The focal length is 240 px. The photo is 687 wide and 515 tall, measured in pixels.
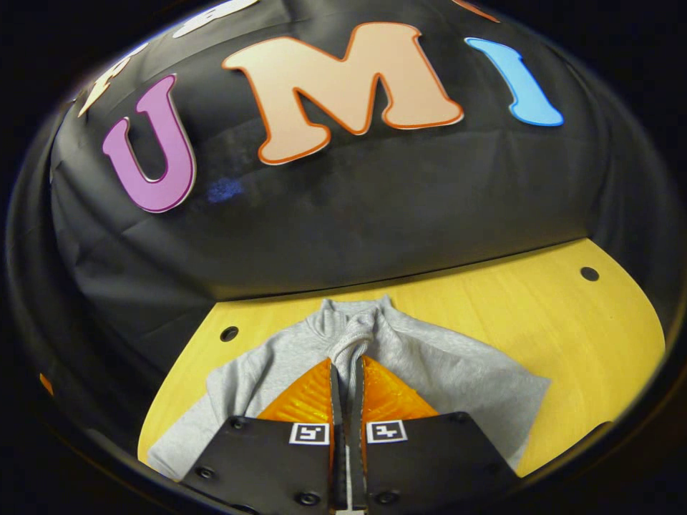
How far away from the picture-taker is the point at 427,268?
477 millimetres

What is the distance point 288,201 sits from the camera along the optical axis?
403 mm

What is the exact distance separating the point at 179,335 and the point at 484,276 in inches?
33.13

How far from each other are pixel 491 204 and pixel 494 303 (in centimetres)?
22.1

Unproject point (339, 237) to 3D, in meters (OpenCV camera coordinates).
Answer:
(-0.008, -0.044, 0.446)

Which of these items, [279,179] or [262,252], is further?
[262,252]

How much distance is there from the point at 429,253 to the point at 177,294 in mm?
657

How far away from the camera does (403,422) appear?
6.4 centimetres

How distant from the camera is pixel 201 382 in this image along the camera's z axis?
0.35 meters

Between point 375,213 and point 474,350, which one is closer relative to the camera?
point 474,350

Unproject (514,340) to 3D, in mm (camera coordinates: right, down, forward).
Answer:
(280, 153, 276)

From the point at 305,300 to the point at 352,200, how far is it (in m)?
0.29

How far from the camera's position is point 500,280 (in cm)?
40.7

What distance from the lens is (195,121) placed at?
0.925 feet

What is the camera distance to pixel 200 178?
1.183 feet

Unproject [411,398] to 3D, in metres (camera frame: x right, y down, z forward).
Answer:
(0.033, 0.077, 0.087)

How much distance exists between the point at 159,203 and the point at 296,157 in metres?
0.33

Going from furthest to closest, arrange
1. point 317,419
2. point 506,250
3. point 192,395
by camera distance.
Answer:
1. point 506,250
2. point 192,395
3. point 317,419

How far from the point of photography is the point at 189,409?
0.896 ft

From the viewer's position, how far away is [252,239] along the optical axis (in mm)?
447

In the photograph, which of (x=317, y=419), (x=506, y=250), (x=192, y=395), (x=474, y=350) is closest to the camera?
(x=317, y=419)

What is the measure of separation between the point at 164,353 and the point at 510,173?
1.08 metres

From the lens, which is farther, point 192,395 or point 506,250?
point 506,250
